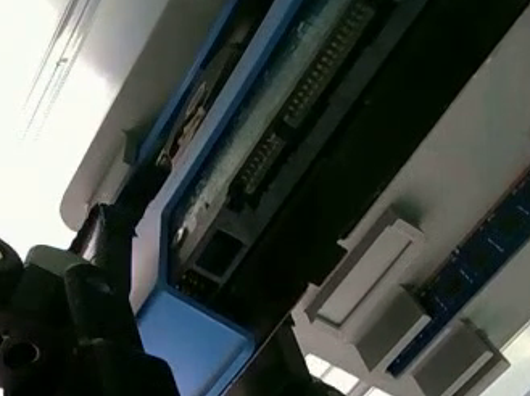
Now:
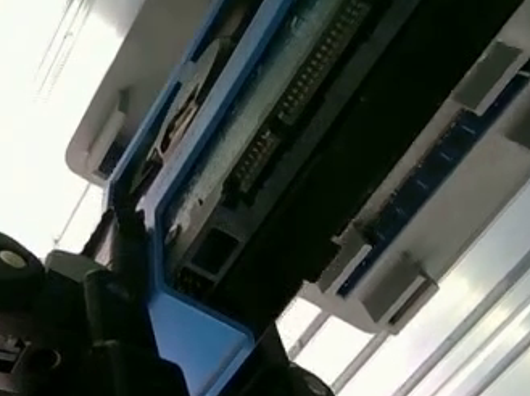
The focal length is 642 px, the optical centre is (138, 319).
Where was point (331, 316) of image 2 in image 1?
[375, 387]
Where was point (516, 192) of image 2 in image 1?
out of view
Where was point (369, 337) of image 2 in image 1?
out of view
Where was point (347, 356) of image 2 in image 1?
out of view
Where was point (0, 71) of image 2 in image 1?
out of view
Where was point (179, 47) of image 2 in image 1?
hidden
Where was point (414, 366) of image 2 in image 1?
out of view
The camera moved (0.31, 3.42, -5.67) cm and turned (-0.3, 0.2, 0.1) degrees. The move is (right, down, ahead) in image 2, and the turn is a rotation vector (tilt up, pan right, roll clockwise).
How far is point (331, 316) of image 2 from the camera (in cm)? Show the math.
Same point in image 1: (375, 387)
Lens distortion: small
Corrected for the turn = (375, 387) rotated by (0.3, -0.2, -0.1) degrees = (372, 383)
Disparity in y = 383 - 316 = 67 px
Pixels from centre = 383 - 319 = 64 px
Depth = (focal length * move down - pixels from centre * move ahead) / disparity = (642 * 3.42 - 64 * (-5.67)) / 67 = (2195.64 - (-362.88)) / 67 = 2558.52 / 67 = 38.2 cm
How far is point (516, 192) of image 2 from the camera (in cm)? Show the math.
Same point in image 1: out of view, so can't triangulate
Estimated depth ~ 33.7 cm
